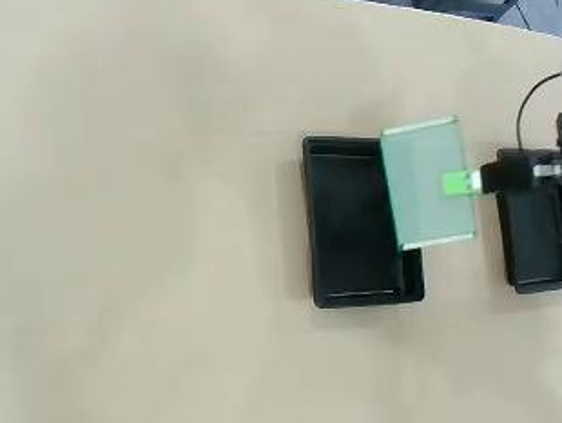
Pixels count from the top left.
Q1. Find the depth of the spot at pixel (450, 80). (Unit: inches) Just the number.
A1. 33.1

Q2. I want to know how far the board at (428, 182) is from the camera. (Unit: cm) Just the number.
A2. 61.8

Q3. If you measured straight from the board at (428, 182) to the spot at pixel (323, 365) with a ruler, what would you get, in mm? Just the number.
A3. 237

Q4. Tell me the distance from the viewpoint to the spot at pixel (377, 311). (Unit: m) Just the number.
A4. 0.742

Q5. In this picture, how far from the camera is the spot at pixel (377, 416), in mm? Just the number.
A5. 718

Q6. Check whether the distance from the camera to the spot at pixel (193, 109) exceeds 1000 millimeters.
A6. no

